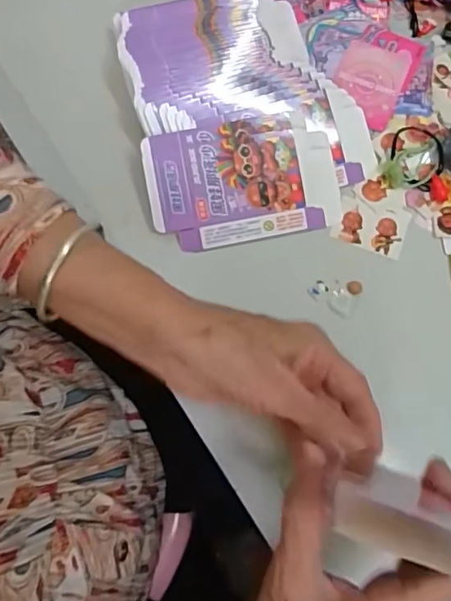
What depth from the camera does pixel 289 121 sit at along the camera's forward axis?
15.92 inches

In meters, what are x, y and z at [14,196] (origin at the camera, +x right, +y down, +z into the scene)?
(-0.118, -0.064, 0.316)

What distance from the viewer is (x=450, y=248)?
0.414m

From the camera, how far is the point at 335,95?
41.3cm

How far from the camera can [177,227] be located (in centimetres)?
41.2

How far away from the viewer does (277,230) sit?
0.419 meters

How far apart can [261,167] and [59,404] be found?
0.225 meters

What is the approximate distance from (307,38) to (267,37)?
79 millimetres

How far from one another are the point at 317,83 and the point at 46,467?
0.331 meters

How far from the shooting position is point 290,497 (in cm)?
27.8

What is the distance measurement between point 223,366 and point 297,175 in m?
0.192

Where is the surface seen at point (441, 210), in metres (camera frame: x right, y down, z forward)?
(0.185, -0.079, 0.419)

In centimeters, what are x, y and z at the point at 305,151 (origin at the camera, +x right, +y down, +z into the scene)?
(6.7, -12.5, 41.0)

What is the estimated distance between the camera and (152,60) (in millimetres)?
400

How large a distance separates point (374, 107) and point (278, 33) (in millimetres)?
109

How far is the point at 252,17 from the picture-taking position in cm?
41.0

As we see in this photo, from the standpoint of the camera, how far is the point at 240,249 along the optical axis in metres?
0.419

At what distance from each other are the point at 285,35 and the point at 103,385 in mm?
323
